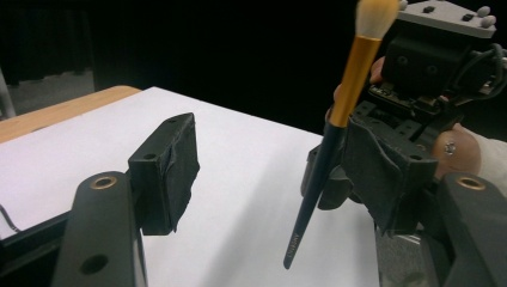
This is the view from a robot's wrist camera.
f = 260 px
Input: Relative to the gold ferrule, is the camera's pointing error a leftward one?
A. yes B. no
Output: A
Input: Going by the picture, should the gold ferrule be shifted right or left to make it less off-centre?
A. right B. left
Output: B
